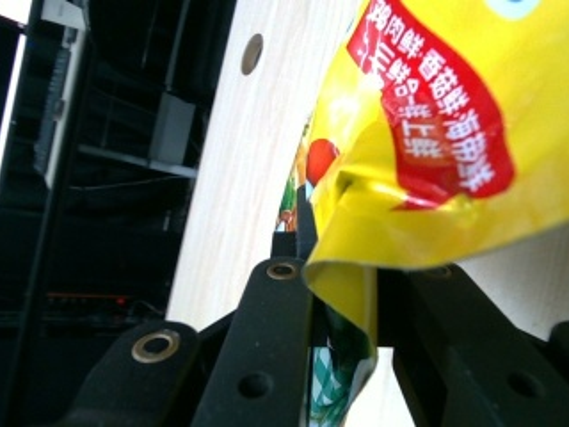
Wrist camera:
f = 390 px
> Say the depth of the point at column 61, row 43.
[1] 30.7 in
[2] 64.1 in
[2] 64.1 in
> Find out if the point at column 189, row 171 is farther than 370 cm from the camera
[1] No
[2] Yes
[1] No
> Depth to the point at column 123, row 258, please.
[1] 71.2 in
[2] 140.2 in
[1] 71.2 in
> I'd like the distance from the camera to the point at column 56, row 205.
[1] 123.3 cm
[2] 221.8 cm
[1] 123.3 cm
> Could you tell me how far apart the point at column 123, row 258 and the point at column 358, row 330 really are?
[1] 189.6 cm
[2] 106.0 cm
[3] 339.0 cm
[1] 189.6 cm
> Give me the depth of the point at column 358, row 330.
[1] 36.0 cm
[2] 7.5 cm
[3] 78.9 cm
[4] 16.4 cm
[2] 7.5 cm
